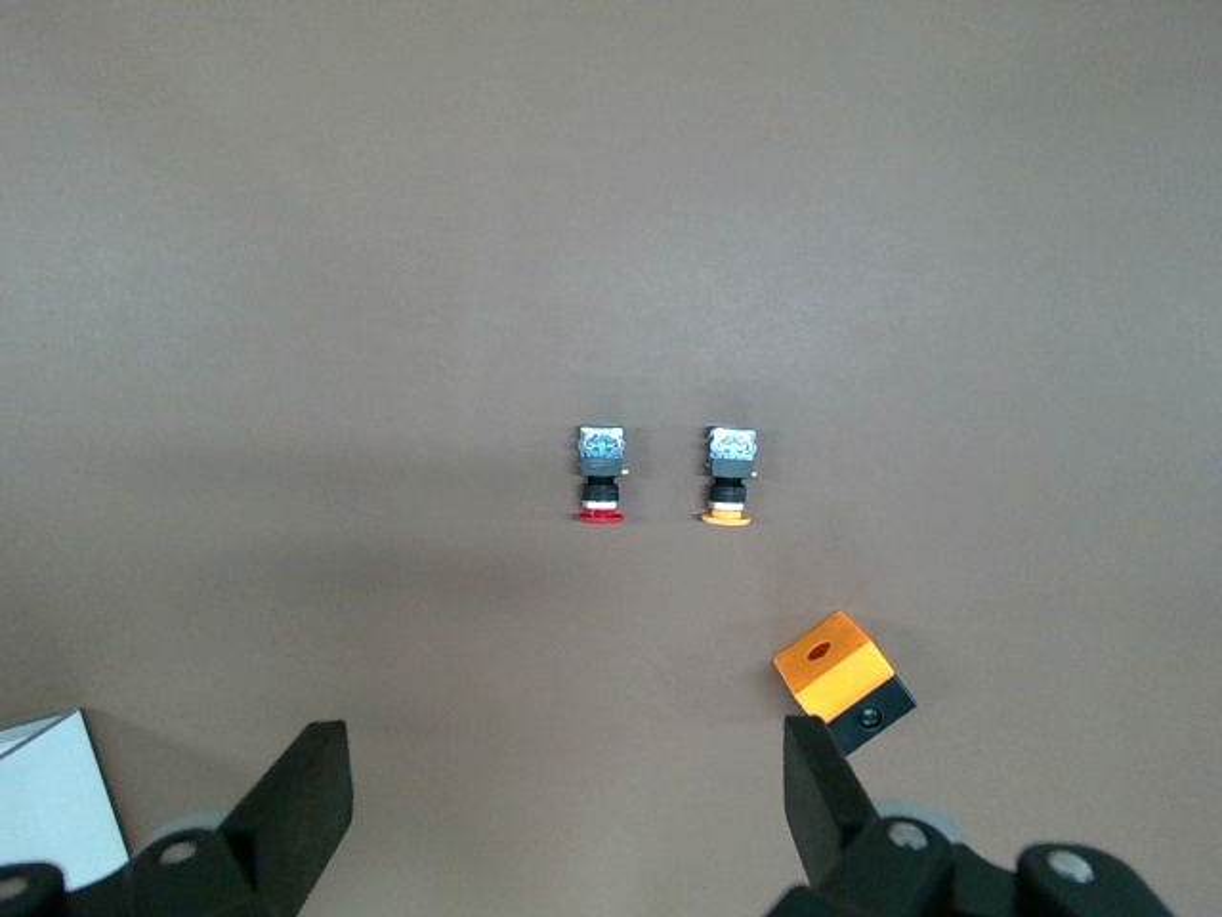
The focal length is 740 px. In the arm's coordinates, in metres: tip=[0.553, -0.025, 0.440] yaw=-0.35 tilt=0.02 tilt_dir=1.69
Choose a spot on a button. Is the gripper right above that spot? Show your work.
Button: pixel (604, 478)
Spot straight below the gripper: (601, 484)
Error right in the picture: about 0.003 m
Error up in the picture: about 0.004 m
Picture right, in the arm's axes = (cos(yaw), sin(yaw)) = (cos(-0.35), sin(-0.35)) = (0.939, -0.343)
Picture up, in the arm's axes = (-sin(yaw), cos(yaw)) = (0.343, 0.939)
Move = error right * picture right + error up * picture up = 0.003 * (0.939, -0.343) + 0.004 * (0.343, 0.939) = (0.004, 0.003) m
Target = tip + move = (0.553, -0.025) + (0.004, 0.003) = (0.557, -0.022) m
Length of the move = sqrt(0.004^2 + 0.003^2) = 0.005 m
Lined up (within 0.02 m)? 0.005 < 0.02, so yes
